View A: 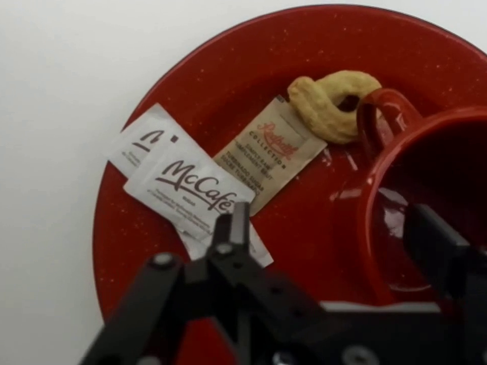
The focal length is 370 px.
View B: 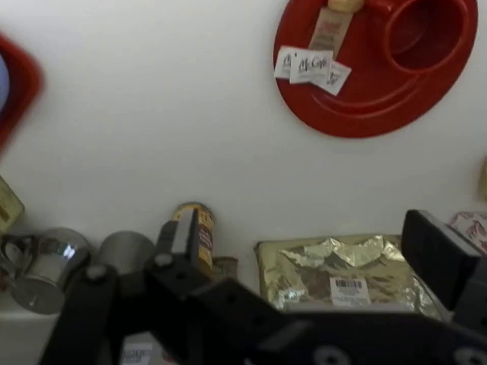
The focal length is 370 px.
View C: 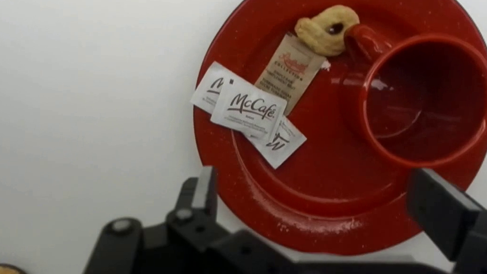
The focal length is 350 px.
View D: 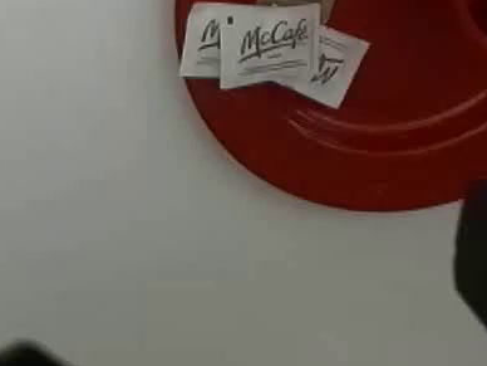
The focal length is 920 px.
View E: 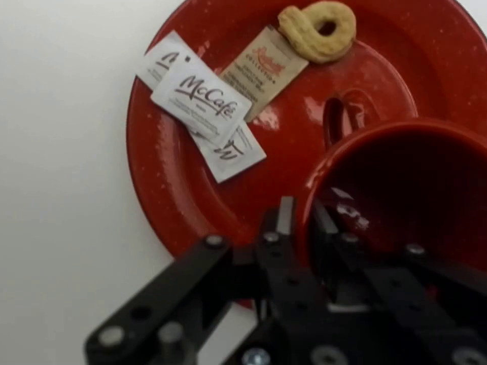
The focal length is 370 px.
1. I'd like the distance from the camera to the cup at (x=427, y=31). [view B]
49.9 centimeters
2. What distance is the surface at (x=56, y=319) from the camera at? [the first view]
22.6 centimeters
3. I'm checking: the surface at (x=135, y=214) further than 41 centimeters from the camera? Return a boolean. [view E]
False
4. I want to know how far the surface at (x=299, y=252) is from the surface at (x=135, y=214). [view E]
18.5 centimeters
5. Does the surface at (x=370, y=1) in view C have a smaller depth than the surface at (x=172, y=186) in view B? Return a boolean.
True
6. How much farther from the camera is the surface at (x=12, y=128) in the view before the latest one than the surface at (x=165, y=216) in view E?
26.3 centimeters
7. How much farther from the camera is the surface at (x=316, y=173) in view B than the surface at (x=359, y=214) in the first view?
47.5 centimeters
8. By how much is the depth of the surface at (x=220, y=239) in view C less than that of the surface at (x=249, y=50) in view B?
41.5 centimeters
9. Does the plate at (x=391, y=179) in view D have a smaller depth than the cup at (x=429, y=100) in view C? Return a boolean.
False
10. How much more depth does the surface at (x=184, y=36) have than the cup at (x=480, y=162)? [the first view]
6.0 centimeters
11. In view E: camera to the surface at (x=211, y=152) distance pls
27.3 centimeters
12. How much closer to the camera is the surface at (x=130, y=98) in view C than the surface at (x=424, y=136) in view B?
25.1 centimeters
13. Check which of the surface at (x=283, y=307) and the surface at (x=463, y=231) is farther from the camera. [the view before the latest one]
The surface at (x=283, y=307)
